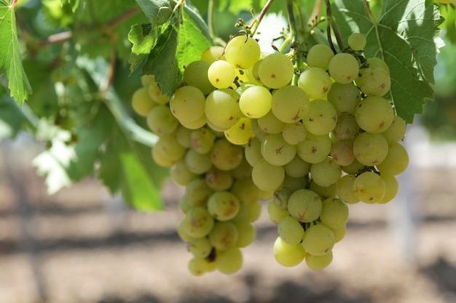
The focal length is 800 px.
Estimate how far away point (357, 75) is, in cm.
41.6
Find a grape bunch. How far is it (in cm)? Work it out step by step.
Position in the image: (274, 147)
Endpoints: (156, 162), (403, 120)
Span in pixels = sqrt((403 - 156)^2 + (162 - 120)^2) = 251 px
True span: about 13.6 cm
Depth = focal length * true span / span in pixels = 800 * 13.6 / 251 = 43.3 cm
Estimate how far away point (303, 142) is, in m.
0.429
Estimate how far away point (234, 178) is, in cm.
51.9
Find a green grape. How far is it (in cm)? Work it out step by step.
Position in the image: (223, 108)
Endpoints: (220, 89), (226, 128)
Span in pixels = sqrt((226 - 220)^2 + (128 - 89)^2) = 39 px
True span: about 2.1 cm
Depth = focal length * true span / span in pixels = 800 * 2.1 / 39 = 43.1 cm
